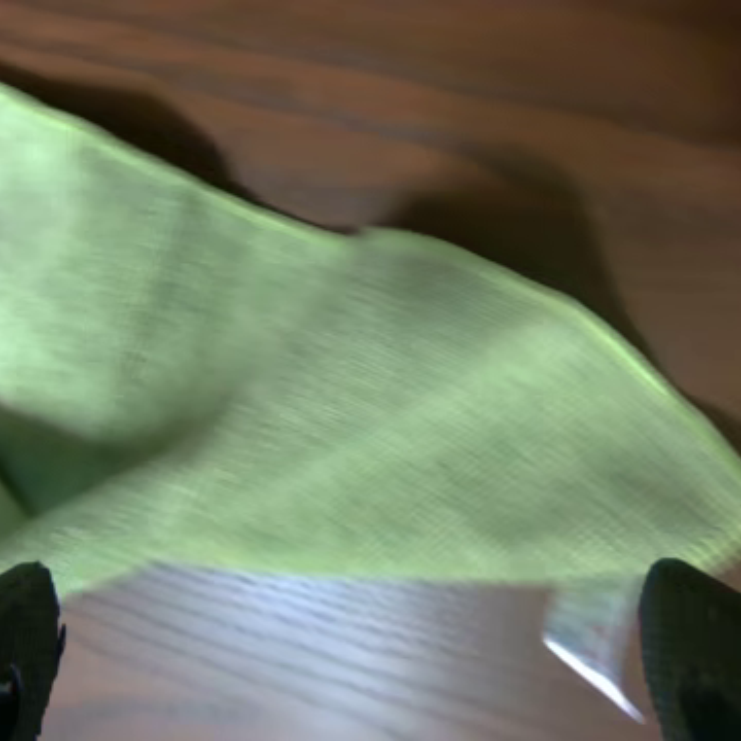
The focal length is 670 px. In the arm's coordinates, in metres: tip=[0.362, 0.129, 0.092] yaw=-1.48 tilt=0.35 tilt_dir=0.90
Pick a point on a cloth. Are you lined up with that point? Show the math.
Cloth: at (192, 381)
Where the gripper would land: (432, 429)
Offset right in the image ≈ -0.076 m
Offset up in the image ≈ 0.009 m
Image right, in the arm's axes = (cos(yaw), sin(yaw)) = (cos(-1.48), sin(-1.48)) = (0.091, -0.996)
Image up, in the arm's axes = (-sin(yaw), cos(yaw)) = (0.996, 0.091)
Move = offset right × image right + offset up × image up = -0.076 × (0.091, -0.996) + 0.009 × (0.996, 0.091) = (0.002, 0.077) m
Goal = tip + move = (0.362, 0.129) + (0.002, 0.077) = (0.364, 0.206) m
Length of the move = √(0.002² + 0.077²) = 0.077 m
Lined up (within 0.02 m)? 0.077 ≥ 0.02, so no
